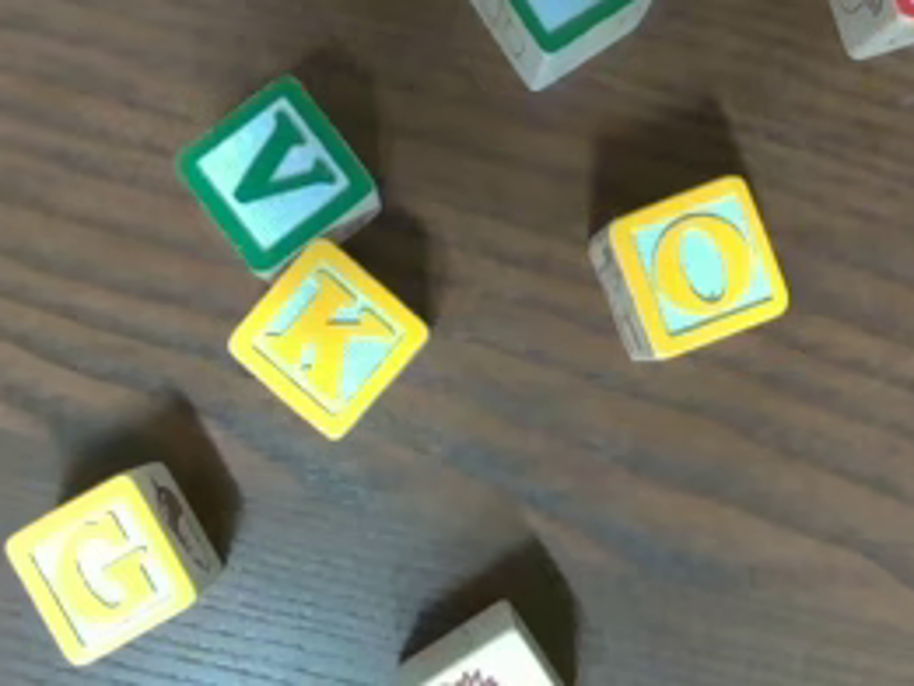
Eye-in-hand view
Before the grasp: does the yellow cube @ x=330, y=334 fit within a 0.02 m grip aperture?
No

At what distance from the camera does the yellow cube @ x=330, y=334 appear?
0.228 m

